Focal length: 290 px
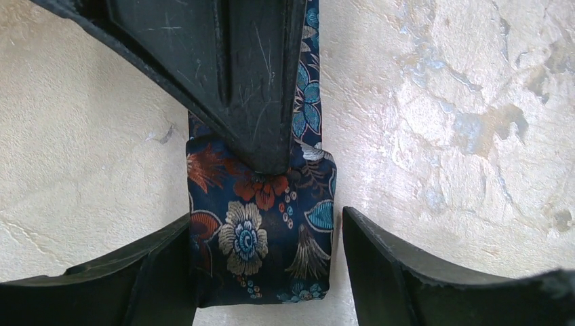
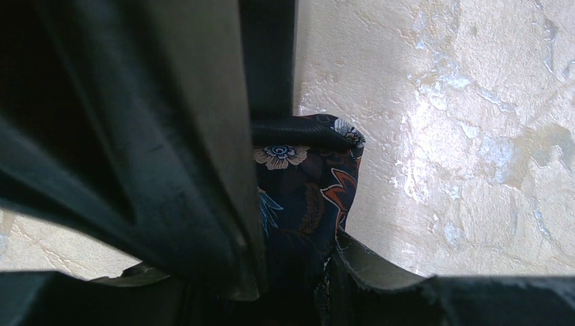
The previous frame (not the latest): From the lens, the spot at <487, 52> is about 17 cm away.
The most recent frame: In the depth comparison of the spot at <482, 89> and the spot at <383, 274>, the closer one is the spot at <383, 274>.
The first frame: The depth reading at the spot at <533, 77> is 18 cm.
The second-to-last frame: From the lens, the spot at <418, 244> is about 16 cm away.
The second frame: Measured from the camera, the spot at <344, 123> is 15 cm away.
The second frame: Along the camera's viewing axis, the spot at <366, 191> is 15 cm out.
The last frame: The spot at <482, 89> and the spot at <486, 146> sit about 3 cm from each other.
